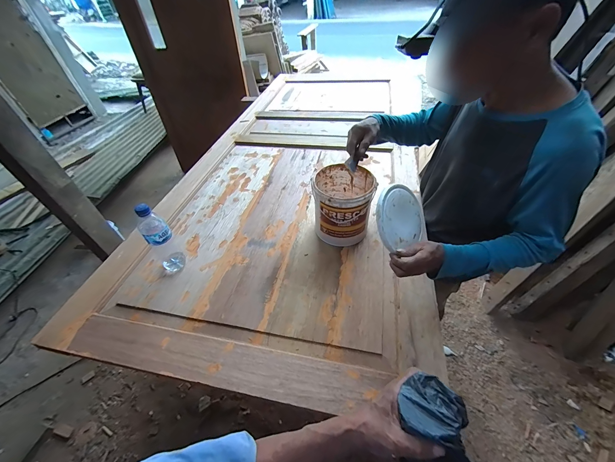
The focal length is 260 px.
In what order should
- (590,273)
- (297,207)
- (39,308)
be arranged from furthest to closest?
(39,308) > (590,273) > (297,207)

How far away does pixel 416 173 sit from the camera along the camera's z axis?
1.070 m

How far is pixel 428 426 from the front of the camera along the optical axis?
1.052ft

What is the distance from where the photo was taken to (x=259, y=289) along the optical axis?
2.412 feet

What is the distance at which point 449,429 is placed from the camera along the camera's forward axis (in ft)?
1.033

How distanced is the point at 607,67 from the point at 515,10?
4.472 ft

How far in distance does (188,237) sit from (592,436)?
1.888 meters

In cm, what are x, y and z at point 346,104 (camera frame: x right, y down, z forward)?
(25.0, -80.4, 164.6)

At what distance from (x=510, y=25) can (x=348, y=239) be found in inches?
23.28

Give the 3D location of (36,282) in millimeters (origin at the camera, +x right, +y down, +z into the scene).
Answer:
(-1768, 334, 1692)

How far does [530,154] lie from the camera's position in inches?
20.10

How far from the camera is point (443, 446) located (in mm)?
315

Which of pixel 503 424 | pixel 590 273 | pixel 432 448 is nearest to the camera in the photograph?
pixel 432 448

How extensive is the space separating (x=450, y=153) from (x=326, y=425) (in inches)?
27.02

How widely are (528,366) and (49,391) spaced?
8.123ft

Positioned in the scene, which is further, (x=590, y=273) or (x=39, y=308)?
(x=39, y=308)

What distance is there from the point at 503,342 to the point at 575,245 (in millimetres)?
612

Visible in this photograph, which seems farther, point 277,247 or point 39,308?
point 39,308

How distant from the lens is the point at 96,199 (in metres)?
2.247

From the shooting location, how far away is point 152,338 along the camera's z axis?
2.083 feet

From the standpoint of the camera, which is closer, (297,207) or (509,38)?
(509,38)

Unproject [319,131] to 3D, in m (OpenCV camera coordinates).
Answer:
(0.067, -0.547, 1.432)

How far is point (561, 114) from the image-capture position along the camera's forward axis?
0.461 metres
